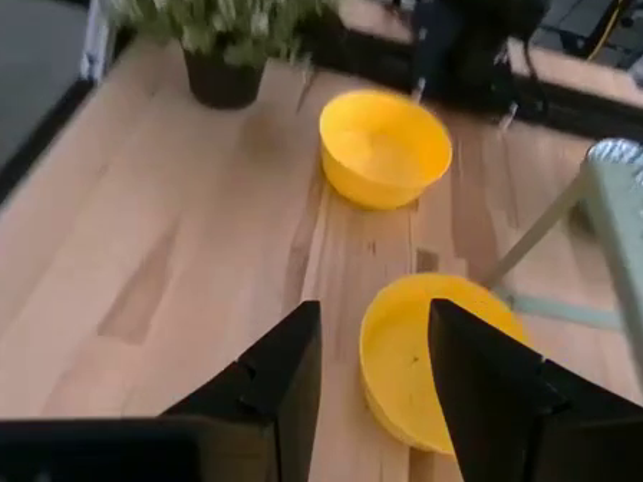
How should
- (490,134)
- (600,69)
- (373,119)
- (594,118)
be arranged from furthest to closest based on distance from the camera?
1. (600,69)
2. (594,118)
3. (490,134)
4. (373,119)

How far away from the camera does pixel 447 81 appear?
0.52 metres

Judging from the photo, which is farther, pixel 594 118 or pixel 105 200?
pixel 594 118

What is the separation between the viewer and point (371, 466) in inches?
11.31

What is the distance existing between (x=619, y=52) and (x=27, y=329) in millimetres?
2556

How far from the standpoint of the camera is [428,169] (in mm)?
419

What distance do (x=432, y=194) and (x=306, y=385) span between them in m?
0.39

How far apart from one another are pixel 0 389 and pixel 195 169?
216 mm

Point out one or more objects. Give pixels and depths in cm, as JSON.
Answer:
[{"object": "plant", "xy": [221, 22], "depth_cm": 32.6}]

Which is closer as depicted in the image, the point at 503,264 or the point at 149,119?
the point at 503,264

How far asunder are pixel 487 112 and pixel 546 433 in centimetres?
53.1

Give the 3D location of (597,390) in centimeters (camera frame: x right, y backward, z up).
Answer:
(3.8, -6.3, -2.1)

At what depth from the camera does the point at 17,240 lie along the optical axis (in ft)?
1.12

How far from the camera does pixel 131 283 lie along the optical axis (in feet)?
1.10

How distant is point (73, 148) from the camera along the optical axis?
403 mm

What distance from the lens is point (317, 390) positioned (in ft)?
0.31

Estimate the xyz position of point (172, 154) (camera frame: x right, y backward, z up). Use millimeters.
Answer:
(-132, -418, 78)

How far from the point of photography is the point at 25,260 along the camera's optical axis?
33.3 cm
